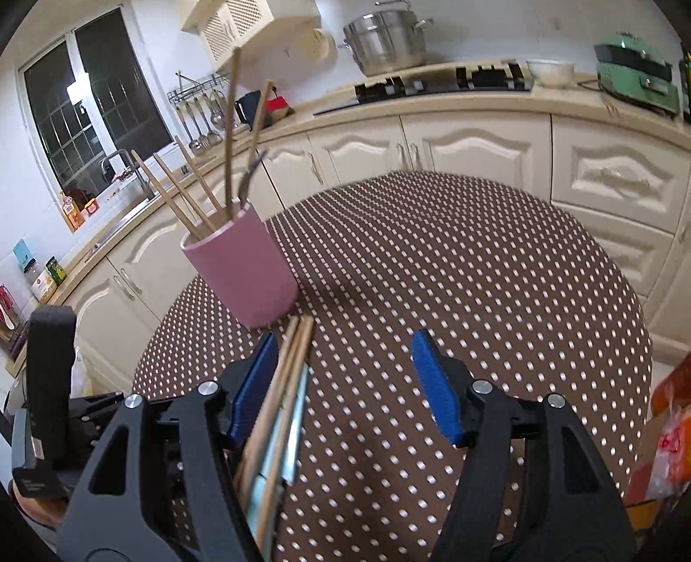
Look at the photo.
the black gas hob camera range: 62.1 centimeters
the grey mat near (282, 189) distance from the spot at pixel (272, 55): not in the image
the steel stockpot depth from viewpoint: 61.1 centimeters
